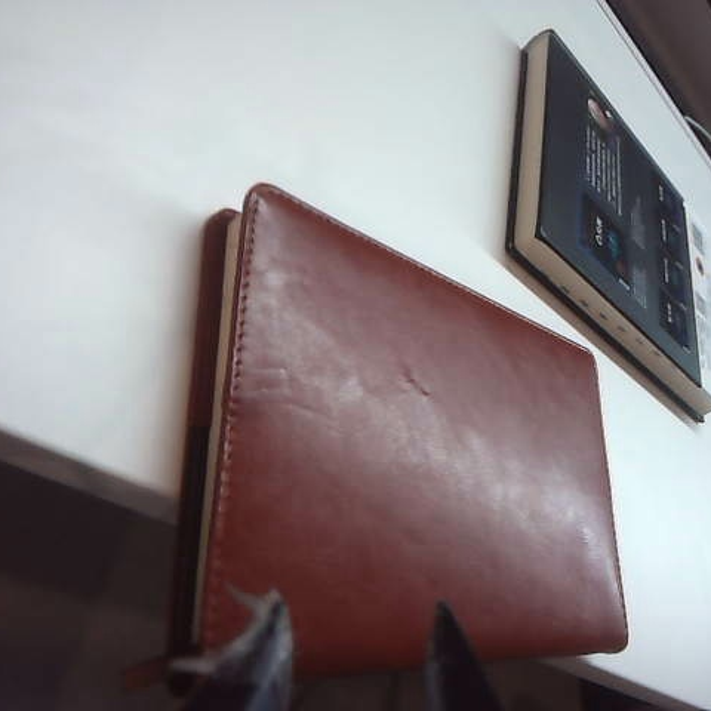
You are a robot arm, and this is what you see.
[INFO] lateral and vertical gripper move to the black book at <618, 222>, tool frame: 131 mm to the right, 54 mm down.
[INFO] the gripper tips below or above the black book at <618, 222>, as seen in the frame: Below.
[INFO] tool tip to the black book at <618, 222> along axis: 356 mm.
